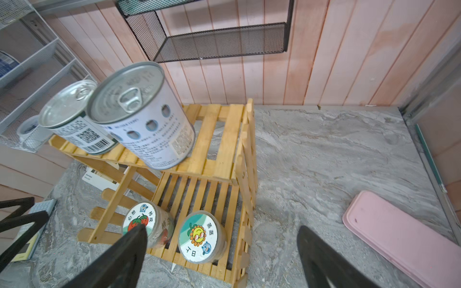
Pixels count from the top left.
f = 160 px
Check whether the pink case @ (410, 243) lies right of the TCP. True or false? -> True.
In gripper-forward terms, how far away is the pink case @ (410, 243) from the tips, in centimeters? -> 12.8 centimeters.
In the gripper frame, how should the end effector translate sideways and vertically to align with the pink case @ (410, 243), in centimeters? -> Right 34.7 centimeters, then down 20.0 centimeters.
